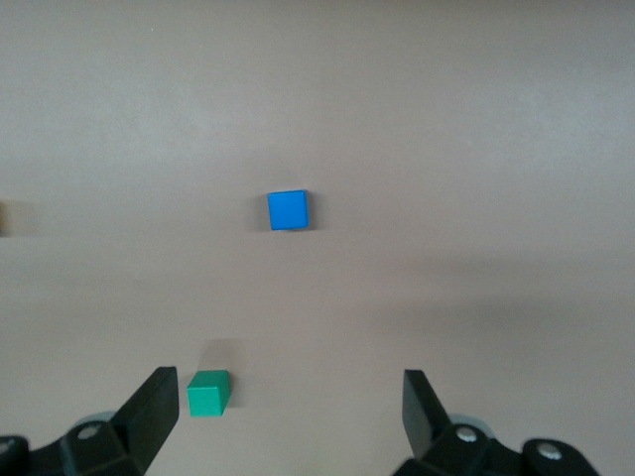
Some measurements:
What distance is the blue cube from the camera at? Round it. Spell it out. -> fifty-two centimetres
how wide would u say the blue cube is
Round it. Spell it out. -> five centimetres
